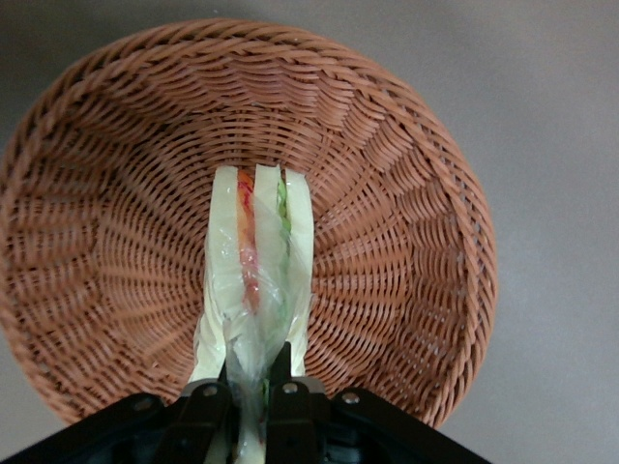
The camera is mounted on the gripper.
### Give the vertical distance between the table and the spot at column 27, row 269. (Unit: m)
0.042 meters

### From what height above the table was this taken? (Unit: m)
0.249 meters

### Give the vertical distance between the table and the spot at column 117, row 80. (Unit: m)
0.051 meters

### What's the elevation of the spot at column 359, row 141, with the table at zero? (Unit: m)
0.022 meters

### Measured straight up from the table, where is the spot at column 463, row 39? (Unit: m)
0.000 meters

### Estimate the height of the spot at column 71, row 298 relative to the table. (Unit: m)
0.026 meters

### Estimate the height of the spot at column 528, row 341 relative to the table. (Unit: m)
0.000 meters

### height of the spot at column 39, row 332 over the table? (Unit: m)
0.044 meters

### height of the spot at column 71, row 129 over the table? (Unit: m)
0.046 meters

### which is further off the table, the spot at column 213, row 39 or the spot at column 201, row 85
the spot at column 213, row 39

